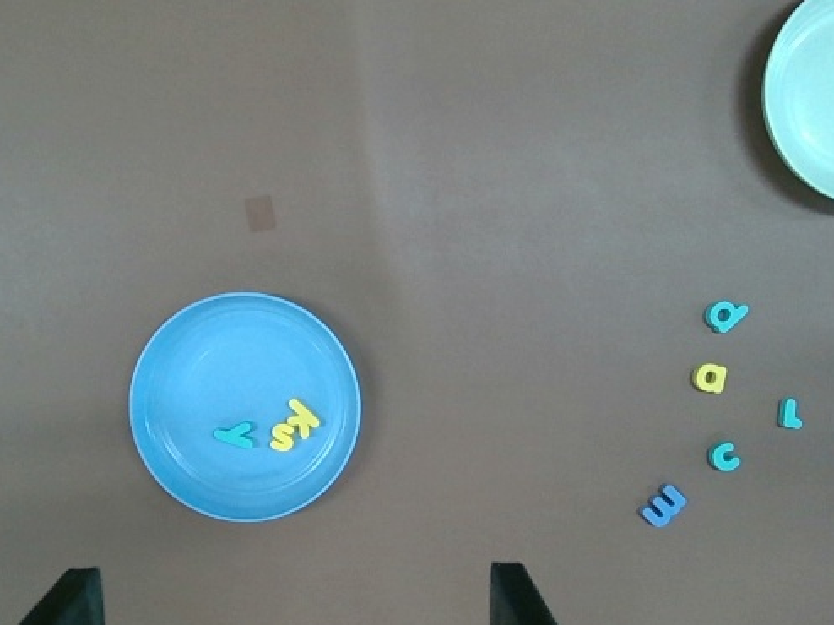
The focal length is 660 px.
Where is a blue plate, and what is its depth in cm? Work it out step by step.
Position in the image: (222, 372)
Endpoints: (130, 407), (360, 407)
Size in pixels = 360 − 130 = 230 px
Real size ≈ 19.7 cm
Distance from the camera = focal length × real size ÷ size in pixels = 660 × 19.7 ÷ 230 = 56.5 cm
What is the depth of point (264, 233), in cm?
57.1
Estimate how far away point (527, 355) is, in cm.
57.6
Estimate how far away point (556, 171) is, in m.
0.566
